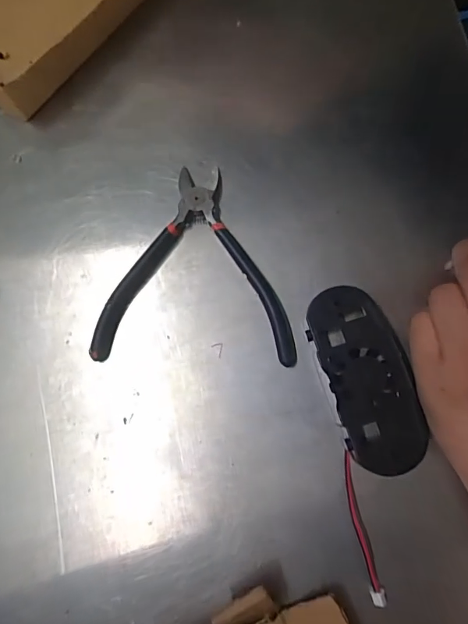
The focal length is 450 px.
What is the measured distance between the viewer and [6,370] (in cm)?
30.6

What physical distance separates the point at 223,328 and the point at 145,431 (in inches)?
3.30

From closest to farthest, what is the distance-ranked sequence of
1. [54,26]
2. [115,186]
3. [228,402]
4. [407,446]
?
[407,446] < [228,402] < [54,26] < [115,186]

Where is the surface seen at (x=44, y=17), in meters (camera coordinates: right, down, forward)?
(-0.152, -0.236, 0.357)

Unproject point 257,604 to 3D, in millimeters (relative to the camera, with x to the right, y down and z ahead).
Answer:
(12, 158, 240)

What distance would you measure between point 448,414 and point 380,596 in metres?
0.116

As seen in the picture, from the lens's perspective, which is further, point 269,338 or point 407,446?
point 269,338

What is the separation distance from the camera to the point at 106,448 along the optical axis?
0.289 meters

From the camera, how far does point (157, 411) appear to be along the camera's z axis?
0.959ft

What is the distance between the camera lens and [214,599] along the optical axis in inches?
10.72

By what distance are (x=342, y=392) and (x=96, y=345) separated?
0.163 meters

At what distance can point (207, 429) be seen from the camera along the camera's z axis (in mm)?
286

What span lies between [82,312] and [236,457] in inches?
5.62

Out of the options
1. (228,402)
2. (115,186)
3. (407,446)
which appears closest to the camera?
(407,446)

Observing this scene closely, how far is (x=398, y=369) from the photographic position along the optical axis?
0.275m

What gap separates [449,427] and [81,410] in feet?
0.735

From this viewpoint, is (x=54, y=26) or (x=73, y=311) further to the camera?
(x=54, y=26)

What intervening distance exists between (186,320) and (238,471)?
4.05 inches

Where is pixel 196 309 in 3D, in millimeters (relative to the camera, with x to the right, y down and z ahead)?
(-25, -2, 299)

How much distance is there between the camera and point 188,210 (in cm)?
30.6

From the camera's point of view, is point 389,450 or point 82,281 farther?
point 82,281

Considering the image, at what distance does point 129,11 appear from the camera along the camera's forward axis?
1.128 ft

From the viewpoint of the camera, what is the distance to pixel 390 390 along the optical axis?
0.273 m
